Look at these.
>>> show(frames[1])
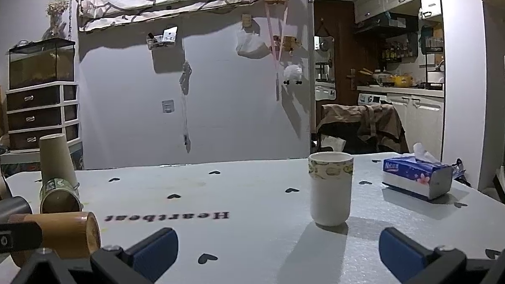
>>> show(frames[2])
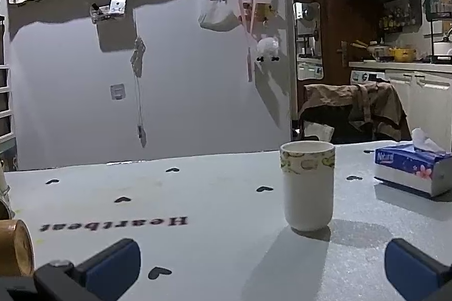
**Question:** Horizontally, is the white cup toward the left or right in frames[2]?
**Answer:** Right.

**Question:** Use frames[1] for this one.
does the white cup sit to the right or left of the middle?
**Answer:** Right.

